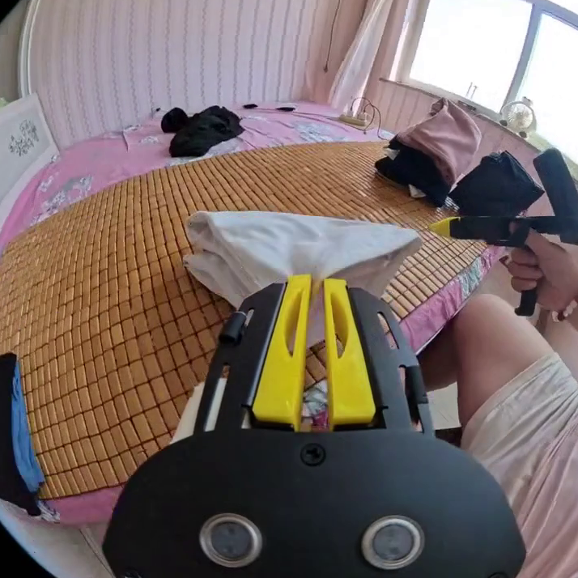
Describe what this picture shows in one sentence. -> A gripper with yellow fingers is held over a white piece of fabric on a bed covered with a brown tiled mat, with other clothes lying around and a person seated at the right holding a second gripper.
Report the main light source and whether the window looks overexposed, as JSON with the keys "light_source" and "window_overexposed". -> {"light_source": "daylight from the window", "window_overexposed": true}
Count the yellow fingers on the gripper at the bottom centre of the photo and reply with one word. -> Two
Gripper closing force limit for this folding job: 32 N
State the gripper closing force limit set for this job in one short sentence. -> The gripper closing force limit is 32 N.
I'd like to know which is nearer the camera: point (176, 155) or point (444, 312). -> Point (444, 312) is closer.
